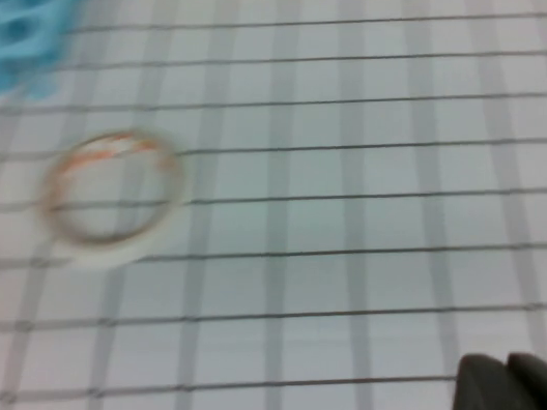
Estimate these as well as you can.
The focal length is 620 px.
[request] Pick the farther one: the spot at (344, 90) or the spot at (227, 353). Reply in plain English.
[reply] The spot at (344, 90), by depth.
[request] i need the depth for the spot at (528, 36)
(Unit: inches) Reply in plain English.
[reply] Approximately 18.9 inches.
[request] Is it more than 13 inches from the camera to the spot at (422, 96)?
[reply] yes
[request] So how much further back is the spot at (271, 85) than the spot at (237, 331), then (inches)? Reply in plain English.
[reply] Around 4.1 inches deeper.
[request] How far does the spot at (372, 44) lie from the point of view of this shot (inches)? Reply in plain English.
[reply] I'd estimate 18.8 inches.
[request] Say how far the spot at (227, 353) is from the spot at (422, 96). (Unit: inches) Reply in plain English.
[reply] Somewhere around 9.1 inches.
[request] Q: distance between the spot at (372, 44) and the spot at (528, 36) (inches)? Reply in plain English.
[reply] They're about 4.5 inches apart.
